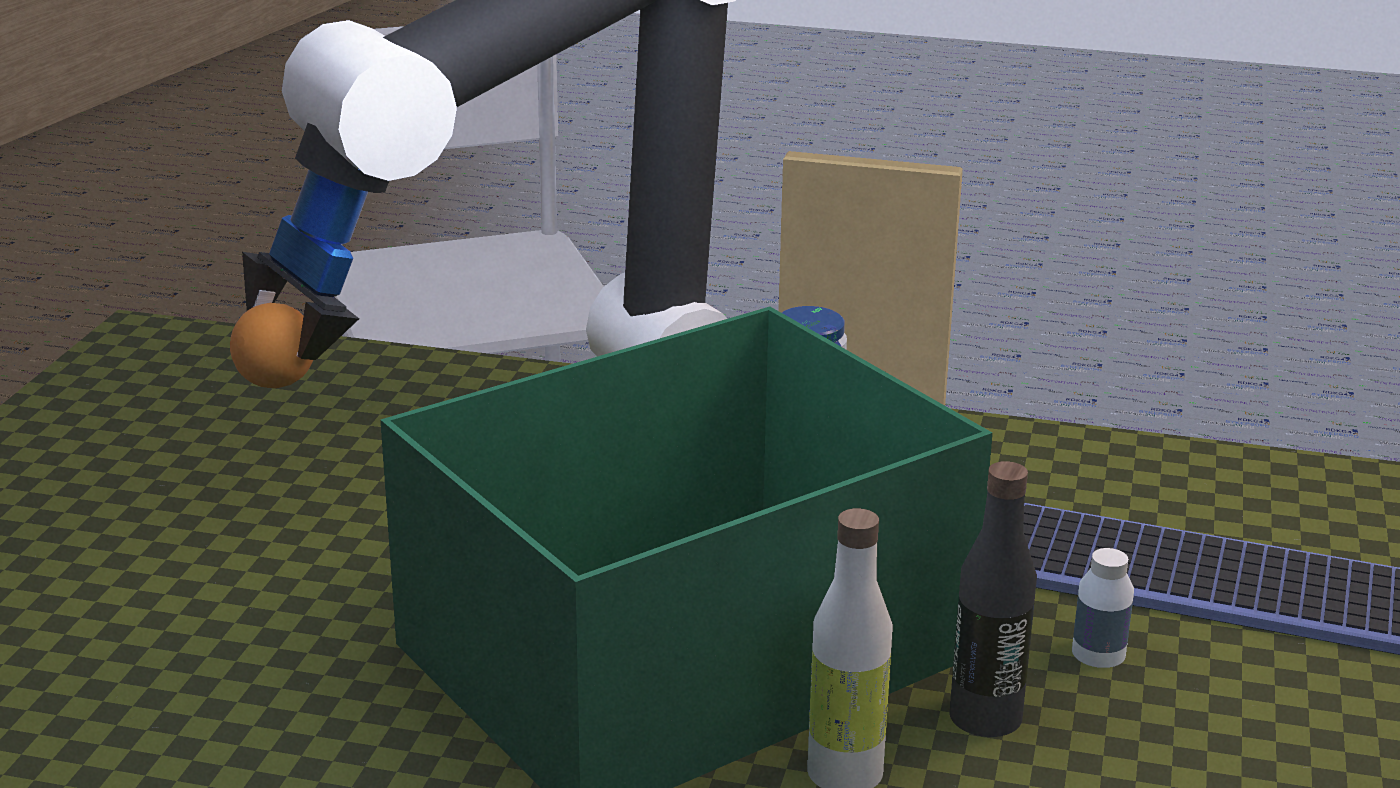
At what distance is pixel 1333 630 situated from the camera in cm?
173.9

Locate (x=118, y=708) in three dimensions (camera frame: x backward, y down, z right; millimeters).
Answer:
(-1642, 259, -479)

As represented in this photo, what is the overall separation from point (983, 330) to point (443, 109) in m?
2.696

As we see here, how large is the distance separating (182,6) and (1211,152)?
2.934 meters

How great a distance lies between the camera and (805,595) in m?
1.561

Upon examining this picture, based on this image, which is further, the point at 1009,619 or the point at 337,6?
the point at 337,6

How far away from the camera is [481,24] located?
1.736 meters

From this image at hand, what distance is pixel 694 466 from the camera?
6.070ft

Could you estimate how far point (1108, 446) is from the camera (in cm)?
206.5

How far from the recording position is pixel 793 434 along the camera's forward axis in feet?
6.067

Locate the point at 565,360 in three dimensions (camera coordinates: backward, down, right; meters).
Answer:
(-4.121, -0.069, -0.278)

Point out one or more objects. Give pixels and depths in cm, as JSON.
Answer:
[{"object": "keyboard", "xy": [1224, 578], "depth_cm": 180.6}]

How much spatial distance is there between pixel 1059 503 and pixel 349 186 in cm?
75.6

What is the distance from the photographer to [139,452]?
2.032 metres

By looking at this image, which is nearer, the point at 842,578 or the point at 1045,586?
the point at 842,578

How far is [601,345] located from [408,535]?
452 millimetres

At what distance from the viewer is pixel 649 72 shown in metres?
1.894

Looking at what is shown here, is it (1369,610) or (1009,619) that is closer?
(1009,619)
